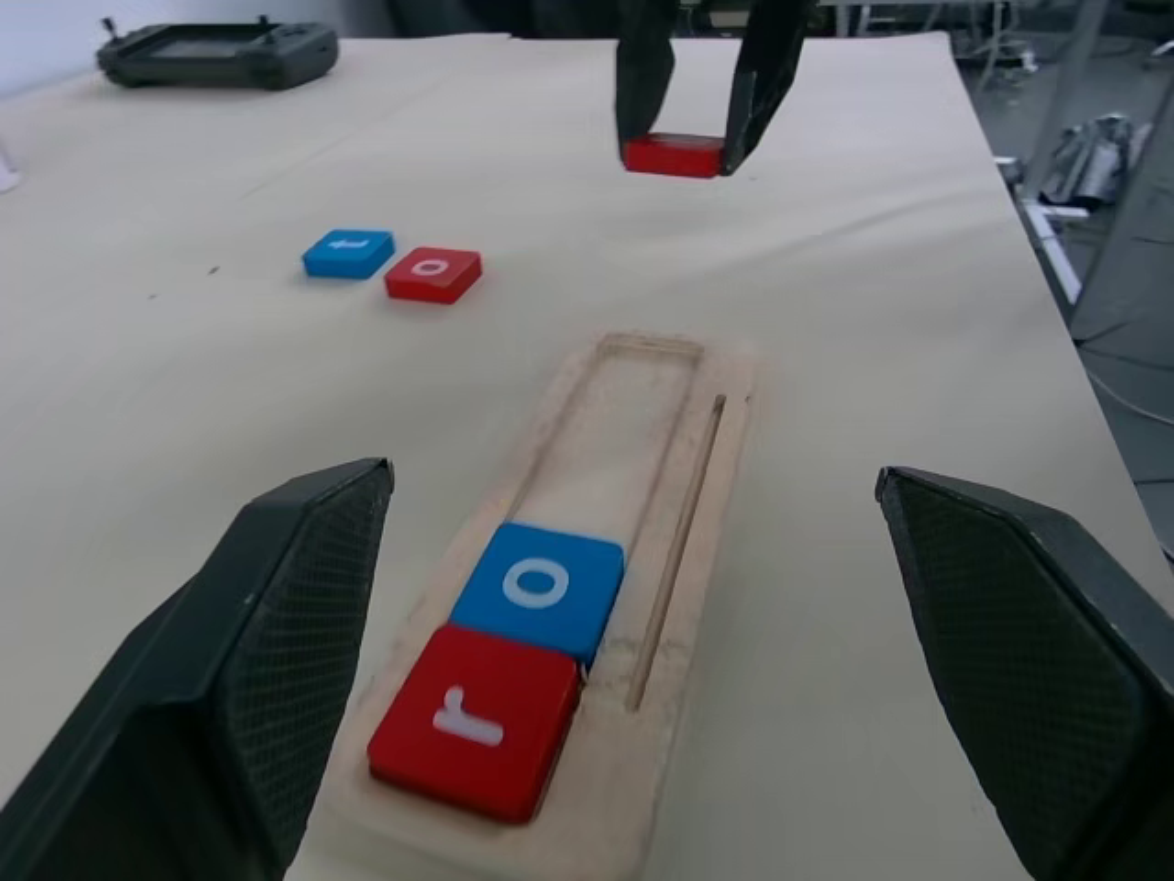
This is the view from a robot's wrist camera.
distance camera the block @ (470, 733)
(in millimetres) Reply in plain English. Maybe 122 mm.
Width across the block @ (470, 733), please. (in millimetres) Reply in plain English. That'd be about 30 mm.
